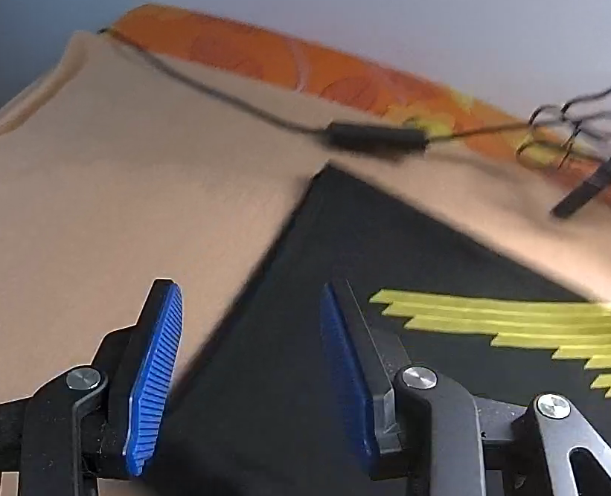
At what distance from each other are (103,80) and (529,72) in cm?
36.0

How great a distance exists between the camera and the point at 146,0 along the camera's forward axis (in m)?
0.39

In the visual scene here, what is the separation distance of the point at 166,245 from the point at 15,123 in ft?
0.48

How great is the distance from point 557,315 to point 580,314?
21mm

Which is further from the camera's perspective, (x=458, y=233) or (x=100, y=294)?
(x=458, y=233)

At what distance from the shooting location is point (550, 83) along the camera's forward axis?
35.1 cm

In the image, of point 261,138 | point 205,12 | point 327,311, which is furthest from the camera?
point 205,12

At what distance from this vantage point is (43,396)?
0.07 metres

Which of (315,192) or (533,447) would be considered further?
(315,192)

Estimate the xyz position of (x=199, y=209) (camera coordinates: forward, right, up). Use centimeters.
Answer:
(25.1, -6.0, 2.1)

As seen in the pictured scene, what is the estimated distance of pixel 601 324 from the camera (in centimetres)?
25.4

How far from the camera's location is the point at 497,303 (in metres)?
0.25

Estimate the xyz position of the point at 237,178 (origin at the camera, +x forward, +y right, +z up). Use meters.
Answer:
(0.270, -0.041, 0.042)

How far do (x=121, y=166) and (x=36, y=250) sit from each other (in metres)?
0.08

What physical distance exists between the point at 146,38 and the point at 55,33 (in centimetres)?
21.8

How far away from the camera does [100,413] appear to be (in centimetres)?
7.3

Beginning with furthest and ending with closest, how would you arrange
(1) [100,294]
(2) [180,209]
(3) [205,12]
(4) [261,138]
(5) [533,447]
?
1. (3) [205,12]
2. (4) [261,138]
3. (2) [180,209]
4. (1) [100,294]
5. (5) [533,447]

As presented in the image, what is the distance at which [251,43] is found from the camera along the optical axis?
36.2 centimetres

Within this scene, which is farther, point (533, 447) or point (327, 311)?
point (327, 311)

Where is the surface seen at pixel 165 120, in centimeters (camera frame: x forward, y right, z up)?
(28.5, -9.3, 8.5)

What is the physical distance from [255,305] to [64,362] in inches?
3.82

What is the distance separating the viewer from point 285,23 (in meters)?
0.38

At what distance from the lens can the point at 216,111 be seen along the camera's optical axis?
0.30 metres
